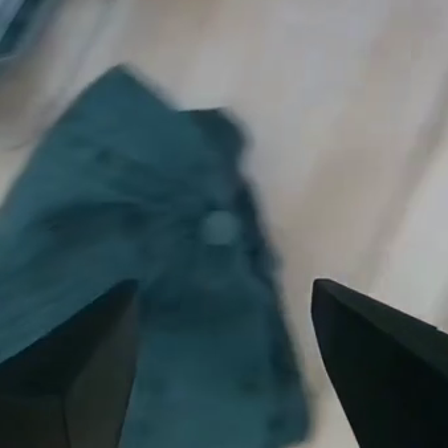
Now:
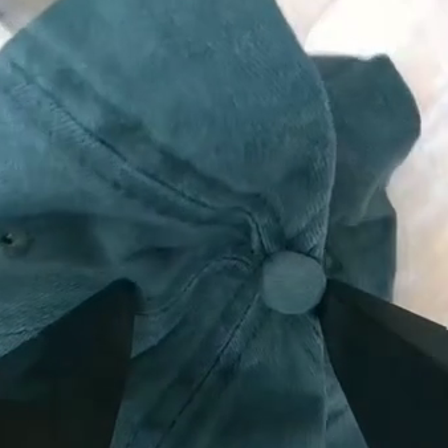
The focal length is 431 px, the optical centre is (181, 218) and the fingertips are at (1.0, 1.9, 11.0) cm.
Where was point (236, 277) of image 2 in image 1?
[186, 230]
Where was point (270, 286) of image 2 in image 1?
[207, 231]
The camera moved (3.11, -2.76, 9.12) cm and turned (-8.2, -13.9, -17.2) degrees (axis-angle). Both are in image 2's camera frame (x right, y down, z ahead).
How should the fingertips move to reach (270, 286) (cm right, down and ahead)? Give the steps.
In image 1: (207, 231)
Lens distortion: small
With the camera's turn undone = (207, 231) rotated by (8.2, 13.9, 17.2) degrees = (319, 193)
Parallax in y = 193 − 286 = -93 px
Pixels from centre = 193 − 218 = -25 px
Depth = (focal length × move down − pixels from centre × move ahead) / parallax = (431 × (-2.76) − (-25) × 9.12) / (-93) = (-1189.56 − (-228)) / (-93) = -961.56 / (-93) = 10.3 cm
Right of the camera = (x − centre x) × depth / focal length = (270 − 181) × 10.3 / 431 = 2.1 cm
Down from the camera = (y − centre y) × depth / focal length = (286 − 218) × 10.3 / 431 = 1.6 cm
From the fingertips = (right, down, depth) − fingertips = (2.1, 1.6, 10.3) − (1.0, 1.9, 11.0) = (1.1, -0.3, -0.7) cm
Is that point where the fingertips would close? yes
